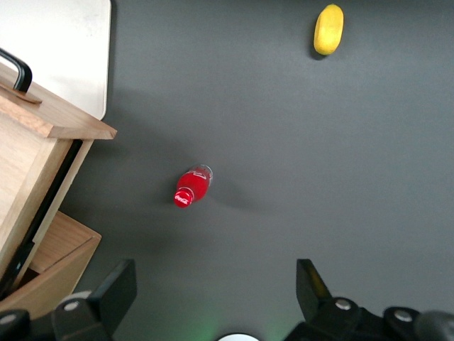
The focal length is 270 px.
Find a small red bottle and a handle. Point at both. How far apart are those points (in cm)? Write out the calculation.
Small red bottle: pixel (193, 185), depth ≈ 45.3 cm
Handle: pixel (23, 83), depth ≈ 30.0 cm
Difference across the image ≈ 20.7 cm
Depth difference = 45.3 − 30.0 = 15.3 cm
Distance = √(difference across the image² + depth difference²) = √(20.7² + 15.3²) = 25.7 cm
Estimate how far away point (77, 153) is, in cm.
36.1
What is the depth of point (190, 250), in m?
0.63
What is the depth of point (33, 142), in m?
0.33
